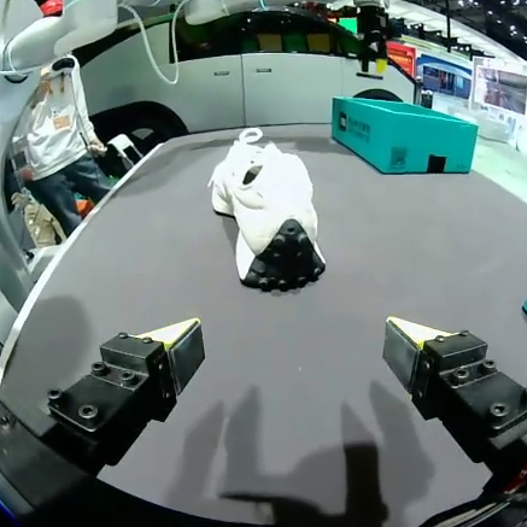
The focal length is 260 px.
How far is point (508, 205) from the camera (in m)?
0.41
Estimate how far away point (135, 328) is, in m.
0.20
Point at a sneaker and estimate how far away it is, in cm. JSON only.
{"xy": [267, 212], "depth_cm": 22.5}
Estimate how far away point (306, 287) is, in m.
0.26
